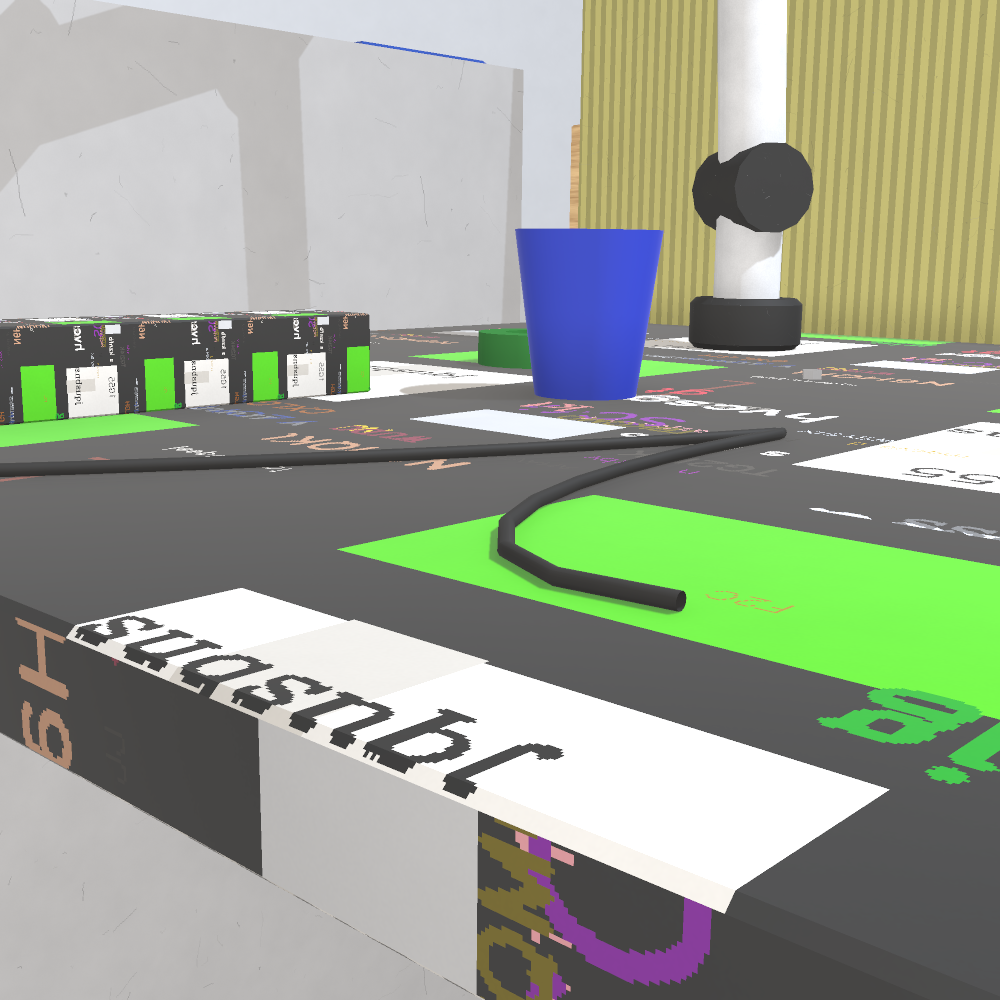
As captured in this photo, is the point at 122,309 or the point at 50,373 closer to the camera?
the point at 50,373

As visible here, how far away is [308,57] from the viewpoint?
3.504 feet

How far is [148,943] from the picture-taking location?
3.529 feet

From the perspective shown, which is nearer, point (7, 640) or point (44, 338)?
point (7, 640)

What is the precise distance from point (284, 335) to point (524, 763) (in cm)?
42.1

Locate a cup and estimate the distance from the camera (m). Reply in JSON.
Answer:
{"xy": [587, 308], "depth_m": 0.569}

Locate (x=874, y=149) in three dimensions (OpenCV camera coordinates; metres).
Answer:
(0.299, -0.280, 1.018)

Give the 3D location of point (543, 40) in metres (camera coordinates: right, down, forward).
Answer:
(0.126, -1.326, 3.681)

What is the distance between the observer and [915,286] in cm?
101.1

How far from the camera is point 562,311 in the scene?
1.878 ft

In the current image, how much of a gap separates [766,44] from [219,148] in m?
0.44

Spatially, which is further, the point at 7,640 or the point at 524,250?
the point at 524,250

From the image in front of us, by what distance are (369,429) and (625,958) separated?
0.35 meters

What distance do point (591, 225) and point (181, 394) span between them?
753 mm

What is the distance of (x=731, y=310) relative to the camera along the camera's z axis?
0.87 meters

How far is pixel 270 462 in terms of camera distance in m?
0.40

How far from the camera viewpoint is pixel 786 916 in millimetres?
135

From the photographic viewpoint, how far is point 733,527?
32.1 cm
